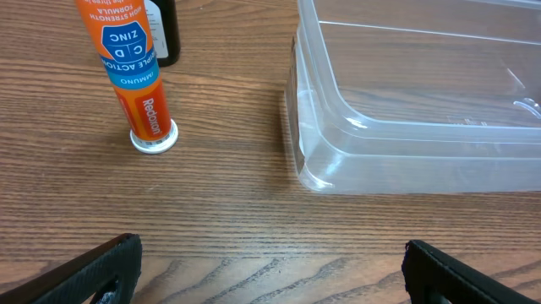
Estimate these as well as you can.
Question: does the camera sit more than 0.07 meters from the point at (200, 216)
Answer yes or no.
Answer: Yes

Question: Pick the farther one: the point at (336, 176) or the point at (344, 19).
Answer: point at (344, 19)

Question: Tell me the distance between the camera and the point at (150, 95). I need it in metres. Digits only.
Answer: 0.161

